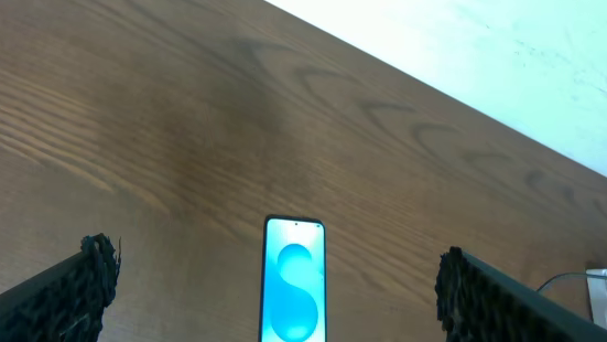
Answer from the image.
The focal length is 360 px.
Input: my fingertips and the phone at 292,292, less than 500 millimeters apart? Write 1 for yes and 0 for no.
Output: 1
